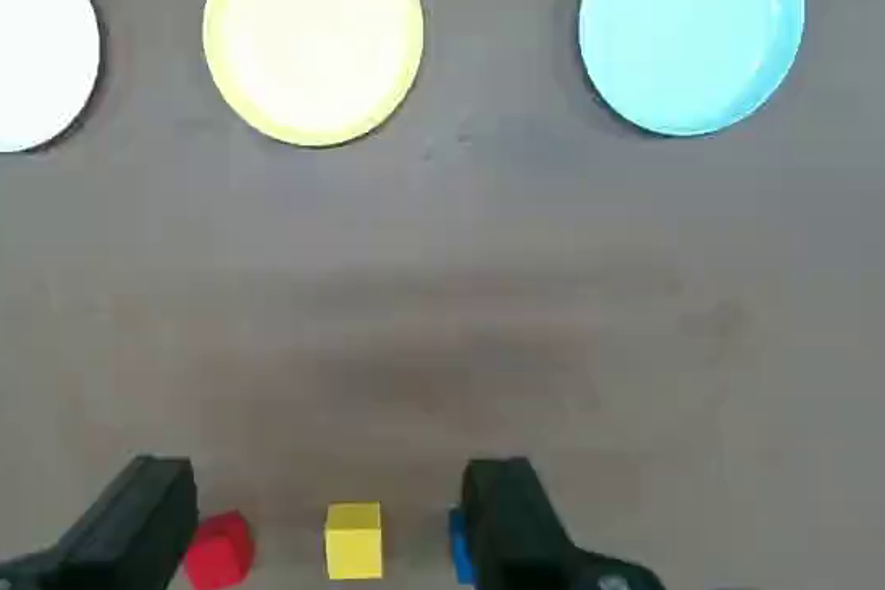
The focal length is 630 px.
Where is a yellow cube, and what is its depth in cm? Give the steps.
Position in the image: (354, 540)
Edge pixels: (323, 540), (383, 540)
Span in pixels = 383 − 323 = 60 px
True span ≈ 5.3 cm
Depth = focal length × true span / span in pixels = 630 × 5.3 / 60 = 55.6 cm
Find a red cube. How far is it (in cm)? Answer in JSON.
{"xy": [220, 550], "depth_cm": 55.6}
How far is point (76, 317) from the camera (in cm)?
58.1
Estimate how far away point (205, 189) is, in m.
0.560
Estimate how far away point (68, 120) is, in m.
0.538
